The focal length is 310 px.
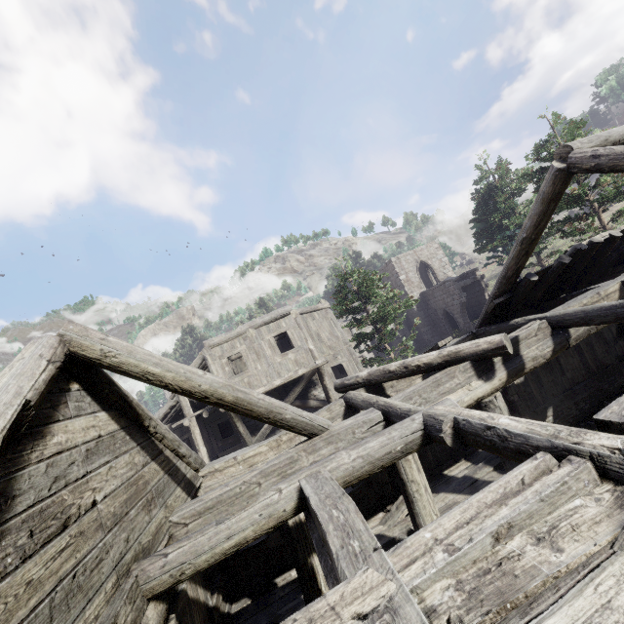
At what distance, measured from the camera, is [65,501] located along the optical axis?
3.25m

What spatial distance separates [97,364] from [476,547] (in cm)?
461

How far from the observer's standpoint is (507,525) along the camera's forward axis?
2135mm

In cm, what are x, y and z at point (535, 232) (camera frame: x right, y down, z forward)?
(505, -179, 704)

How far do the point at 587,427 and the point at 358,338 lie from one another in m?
11.5

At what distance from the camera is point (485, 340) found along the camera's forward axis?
6.50 m

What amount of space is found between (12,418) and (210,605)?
5797mm

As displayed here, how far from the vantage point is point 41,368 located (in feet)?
11.0

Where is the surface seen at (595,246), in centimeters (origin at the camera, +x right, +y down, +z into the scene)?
(772, -179, 851)

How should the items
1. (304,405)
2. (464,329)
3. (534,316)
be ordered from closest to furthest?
(534,316), (304,405), (464,329)

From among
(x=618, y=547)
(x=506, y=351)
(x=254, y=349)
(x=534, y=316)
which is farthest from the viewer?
(x=254, y=349)

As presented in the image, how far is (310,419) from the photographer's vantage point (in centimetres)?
592

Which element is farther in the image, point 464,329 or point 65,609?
point 464,329

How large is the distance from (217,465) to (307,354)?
7707 millimetres

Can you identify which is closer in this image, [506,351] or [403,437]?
[403,437]

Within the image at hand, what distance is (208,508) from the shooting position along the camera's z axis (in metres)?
5.24

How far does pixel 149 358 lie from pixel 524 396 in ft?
34.1

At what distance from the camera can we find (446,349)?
7.12 meters

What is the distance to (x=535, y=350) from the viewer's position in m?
6.97

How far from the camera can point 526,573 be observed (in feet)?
6.08

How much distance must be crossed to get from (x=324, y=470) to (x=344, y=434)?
5.59 ft

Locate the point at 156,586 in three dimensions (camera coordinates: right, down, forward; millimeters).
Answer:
(-1817, 3206, 3645)
